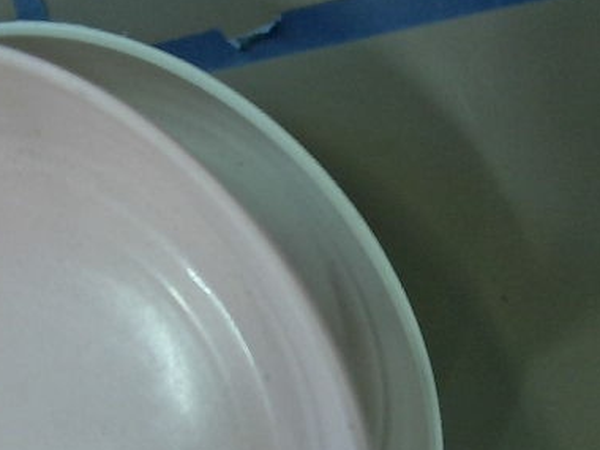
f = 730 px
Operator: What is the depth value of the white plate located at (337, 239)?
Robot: around 166 mm
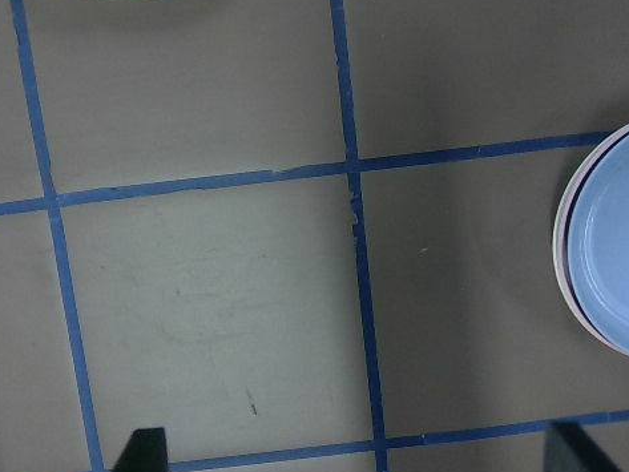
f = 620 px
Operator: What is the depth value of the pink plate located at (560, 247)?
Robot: around 484 mm
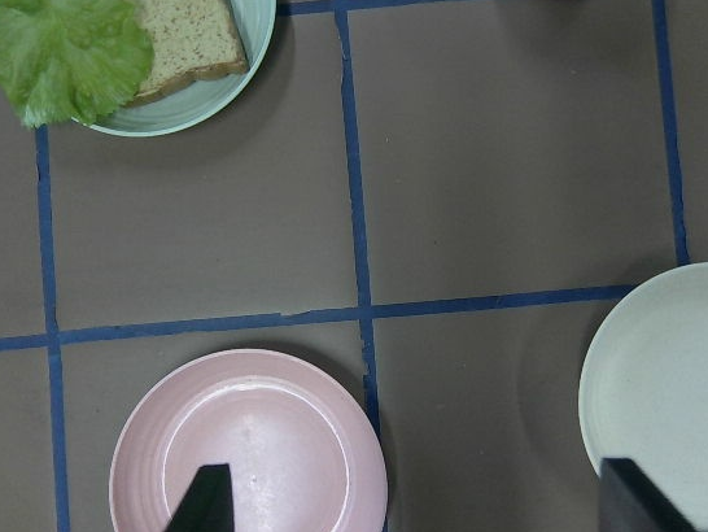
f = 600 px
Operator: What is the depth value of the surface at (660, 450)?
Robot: around 437 mm
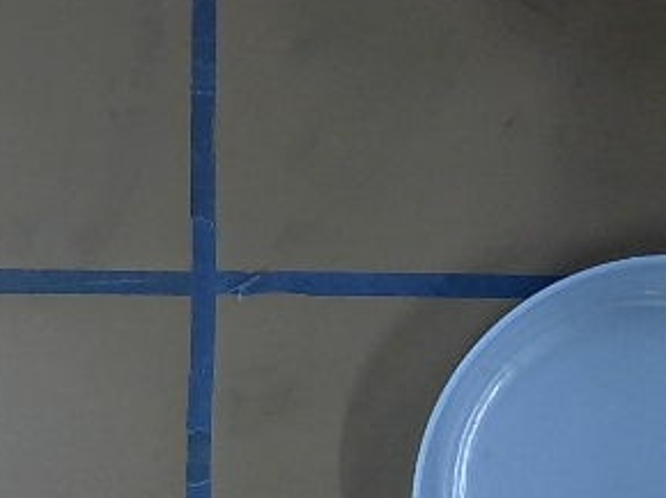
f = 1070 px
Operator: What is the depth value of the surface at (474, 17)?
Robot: around 450 mm
